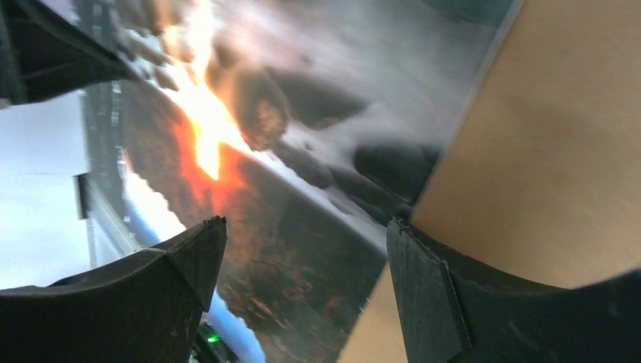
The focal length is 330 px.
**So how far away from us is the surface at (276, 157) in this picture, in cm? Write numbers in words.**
nineteen centimetres

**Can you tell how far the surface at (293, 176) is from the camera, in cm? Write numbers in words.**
nineteen centimetres

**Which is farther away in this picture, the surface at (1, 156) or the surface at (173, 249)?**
the surface at (1, 156)

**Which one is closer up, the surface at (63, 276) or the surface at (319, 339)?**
the surface at (319, 339)

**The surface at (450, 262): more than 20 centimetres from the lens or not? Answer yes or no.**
no

